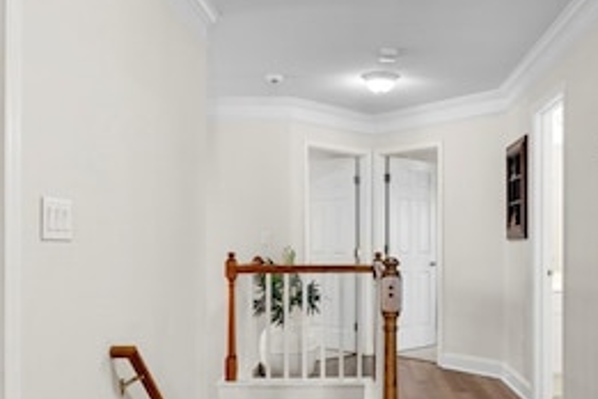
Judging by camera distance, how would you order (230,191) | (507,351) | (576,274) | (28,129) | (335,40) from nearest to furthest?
(28,129) → (576,274) → (335,40) → (507,351) → (230,191)

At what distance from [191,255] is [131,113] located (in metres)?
1.02

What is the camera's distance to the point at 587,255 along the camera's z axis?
3531 millimetres

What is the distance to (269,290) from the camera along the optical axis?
506 cm

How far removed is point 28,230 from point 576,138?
2886mm

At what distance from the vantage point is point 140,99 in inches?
118

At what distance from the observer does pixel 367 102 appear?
6246mm

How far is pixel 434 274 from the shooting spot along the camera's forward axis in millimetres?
7122

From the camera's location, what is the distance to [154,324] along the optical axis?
3093 millimetres

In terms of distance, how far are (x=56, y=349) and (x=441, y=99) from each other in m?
4.55

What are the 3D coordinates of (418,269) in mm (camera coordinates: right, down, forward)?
(1259, 731, 7007)

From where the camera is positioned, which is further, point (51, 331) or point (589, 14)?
point (589, 14)

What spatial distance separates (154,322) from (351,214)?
156 inches

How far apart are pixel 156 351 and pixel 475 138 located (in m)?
3.67

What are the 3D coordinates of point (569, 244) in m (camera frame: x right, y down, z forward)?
(1.63, 0.27, 3.90)

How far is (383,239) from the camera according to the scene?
22.1 feet

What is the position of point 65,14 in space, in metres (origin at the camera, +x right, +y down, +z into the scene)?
(-0.70, -0.57, 2.35)

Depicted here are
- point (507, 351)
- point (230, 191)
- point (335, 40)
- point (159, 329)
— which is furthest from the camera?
point (230, 191)

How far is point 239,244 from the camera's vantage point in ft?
20.1

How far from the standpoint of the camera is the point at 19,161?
79.9 inches

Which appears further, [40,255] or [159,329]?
[159,329]

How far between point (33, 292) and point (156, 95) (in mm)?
1334

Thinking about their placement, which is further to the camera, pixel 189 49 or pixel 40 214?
pixel 189 49
